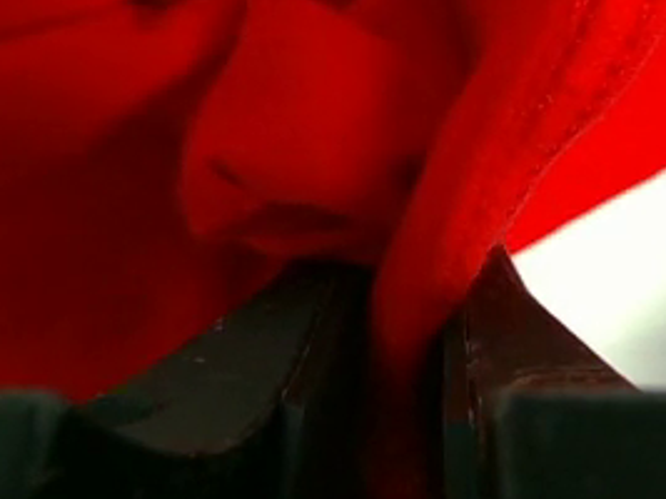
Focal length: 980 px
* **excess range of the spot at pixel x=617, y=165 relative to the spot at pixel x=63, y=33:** 19.8 cm.
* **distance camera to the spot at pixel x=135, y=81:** 12.3 cm.
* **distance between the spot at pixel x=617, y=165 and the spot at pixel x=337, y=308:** 23.5 cm.
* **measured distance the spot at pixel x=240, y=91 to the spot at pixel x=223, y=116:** 0.4 cm.
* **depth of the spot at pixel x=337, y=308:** 10.6 cm.
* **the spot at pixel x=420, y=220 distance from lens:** 10.6 cm.
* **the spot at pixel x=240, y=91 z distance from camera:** 11.9 cm.
